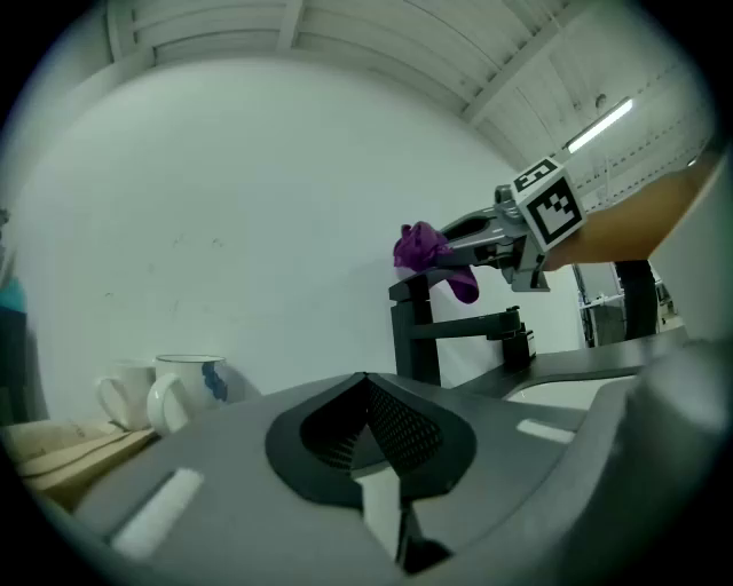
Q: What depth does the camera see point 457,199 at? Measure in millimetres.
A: Roughly 465 mm.
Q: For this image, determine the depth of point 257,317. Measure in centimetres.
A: I'd estimate 20.4 cm.
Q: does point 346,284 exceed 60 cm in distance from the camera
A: Nope.
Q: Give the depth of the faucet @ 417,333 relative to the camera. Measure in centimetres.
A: 19.1 cm from the camera.
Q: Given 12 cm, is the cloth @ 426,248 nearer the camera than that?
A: Nope.
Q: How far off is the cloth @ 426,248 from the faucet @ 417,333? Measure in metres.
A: Close to 0.108 m.
